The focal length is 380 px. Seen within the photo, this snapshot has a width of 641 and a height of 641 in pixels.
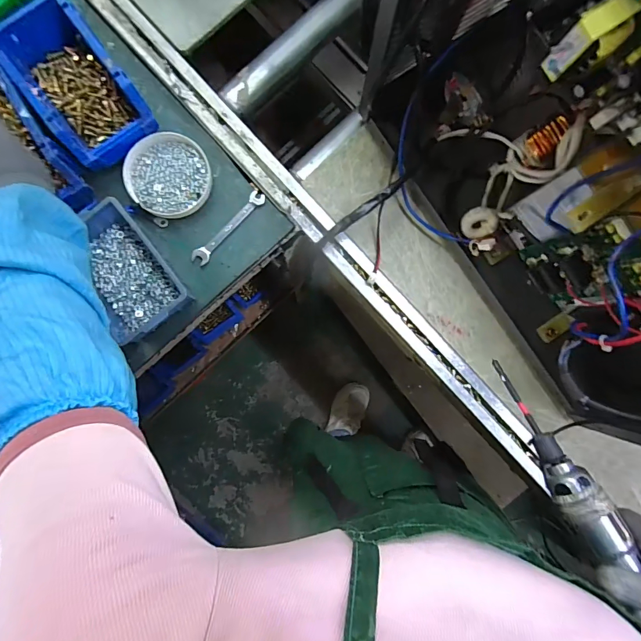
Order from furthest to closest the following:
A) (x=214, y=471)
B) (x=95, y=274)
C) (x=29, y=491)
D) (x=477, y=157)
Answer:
(x=214, y=471) → (x=477, y=157) → (x=95, y=274) → (x=29, y=491)

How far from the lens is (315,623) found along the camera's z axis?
17.9cm

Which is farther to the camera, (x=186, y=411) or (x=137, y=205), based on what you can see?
(x=186, y=411)

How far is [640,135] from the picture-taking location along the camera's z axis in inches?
11.94

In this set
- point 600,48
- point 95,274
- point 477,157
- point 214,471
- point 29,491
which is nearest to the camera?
point 29,491

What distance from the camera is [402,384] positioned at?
1131 millimetres

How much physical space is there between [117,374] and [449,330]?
0.40 m

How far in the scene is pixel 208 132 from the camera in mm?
507

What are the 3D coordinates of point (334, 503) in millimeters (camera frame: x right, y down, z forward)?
(17, 220, 459)

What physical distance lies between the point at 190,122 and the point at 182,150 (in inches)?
1.68

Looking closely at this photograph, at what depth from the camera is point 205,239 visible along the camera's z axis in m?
0.49

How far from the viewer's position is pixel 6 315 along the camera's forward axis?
276 mm

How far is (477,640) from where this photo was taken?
0.621ft

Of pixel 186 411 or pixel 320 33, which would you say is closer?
pixel 320 33

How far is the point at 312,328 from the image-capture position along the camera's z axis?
3.932ft

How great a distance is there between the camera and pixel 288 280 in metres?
0.87

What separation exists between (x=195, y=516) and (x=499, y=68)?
1348mm

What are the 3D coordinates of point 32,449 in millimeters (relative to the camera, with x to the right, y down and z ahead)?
(-165, 74, 218)

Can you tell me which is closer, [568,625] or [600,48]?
[568,625]

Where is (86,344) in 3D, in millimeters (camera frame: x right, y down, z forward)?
(-166, 17, 270)

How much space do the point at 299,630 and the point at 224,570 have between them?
0.146 feet

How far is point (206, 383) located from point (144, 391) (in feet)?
1.36

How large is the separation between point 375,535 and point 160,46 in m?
0.64
